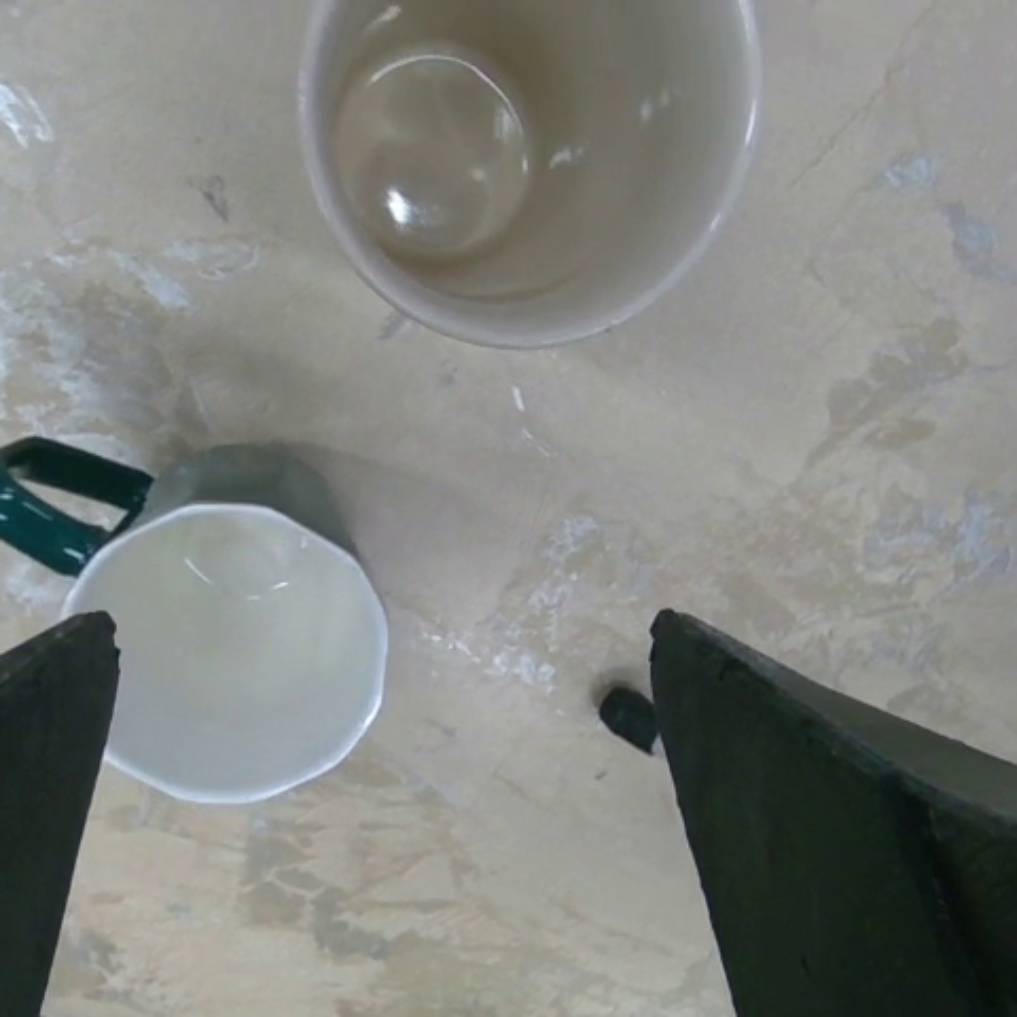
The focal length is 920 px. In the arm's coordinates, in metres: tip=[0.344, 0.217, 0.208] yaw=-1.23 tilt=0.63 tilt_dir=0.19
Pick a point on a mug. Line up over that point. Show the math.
Mug: at (225, 577)
Where the gripper would land: (345, 561)
Gap right in the image ~ -0.038 m
Gap up in the image ~ -0.028 m
Image right, in the arm's axes = (cos(yaw), sin(yaw)) = (cos(-1.23), sin(-1.23)) = (0.334, -0.942)
Image up, in the arm's axes = (-sin(yaw), cos(yaw)) = (0.942, 0.334)
Move = gap right * image right + gap up * image up = -0.038 * (0.334, -0.942) + (-0.028) * (0.942, 0.334) = (-0.039, 0.026) m
Goal = tip + move = (0.344, 0.217) + (-0.039, 0.026) = (0.305, 0.243) m
Distance to move = sqrt((-0.039)**2 + 0.026**2) = 0.047 m
Lined up already (within 0.02 m)? 0.047 >= 0.02, so no
